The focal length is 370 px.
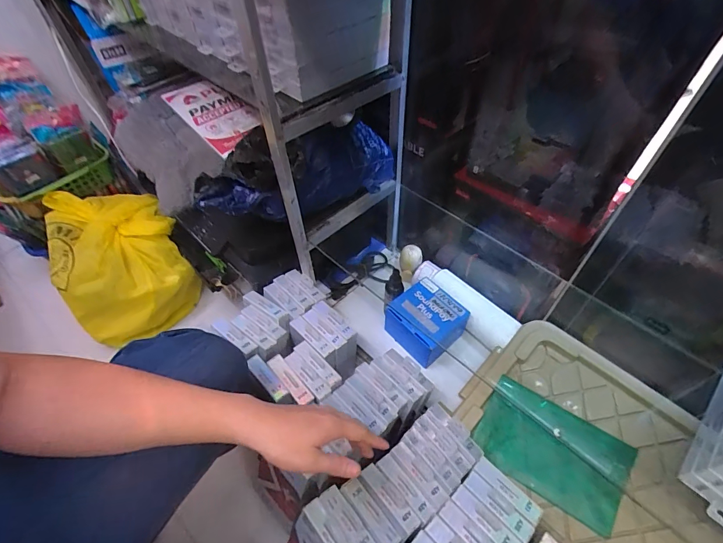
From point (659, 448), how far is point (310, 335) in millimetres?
614

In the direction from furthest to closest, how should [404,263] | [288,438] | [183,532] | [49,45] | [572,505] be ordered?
1. [49,45]
2. [404,263]
3. [183,532]
4. [572,505]
5. [288,438]

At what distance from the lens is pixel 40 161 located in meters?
0.852

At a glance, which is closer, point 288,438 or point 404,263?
point 288,438

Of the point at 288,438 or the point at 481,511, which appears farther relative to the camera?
the point at 481,511

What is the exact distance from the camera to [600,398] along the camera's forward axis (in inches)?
25.56

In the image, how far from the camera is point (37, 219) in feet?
3.093

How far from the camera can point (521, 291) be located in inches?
30.07

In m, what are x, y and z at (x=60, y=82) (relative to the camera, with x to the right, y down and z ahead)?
(-0.837, -0.527, 1.054)

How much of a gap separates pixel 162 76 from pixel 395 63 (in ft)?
2.446

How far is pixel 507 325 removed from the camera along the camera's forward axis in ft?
2.450

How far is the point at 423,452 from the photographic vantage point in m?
0.572

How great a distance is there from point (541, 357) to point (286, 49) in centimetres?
67.0

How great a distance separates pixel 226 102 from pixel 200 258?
39.0 centimetres

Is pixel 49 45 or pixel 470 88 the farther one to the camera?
pixel 49 45

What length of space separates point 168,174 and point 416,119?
539 millimetres

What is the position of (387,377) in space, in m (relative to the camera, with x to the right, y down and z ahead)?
(0.047, 0.182, 0.641)

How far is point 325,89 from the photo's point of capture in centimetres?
56.4

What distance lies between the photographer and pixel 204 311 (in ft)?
3.200

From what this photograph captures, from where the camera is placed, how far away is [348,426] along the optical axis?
0.435 meters

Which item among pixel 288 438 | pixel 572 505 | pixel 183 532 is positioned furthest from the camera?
pixel 183 532

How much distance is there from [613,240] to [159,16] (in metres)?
0.892

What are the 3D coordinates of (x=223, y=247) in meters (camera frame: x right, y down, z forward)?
(-0.289, -0.051, 0.789)
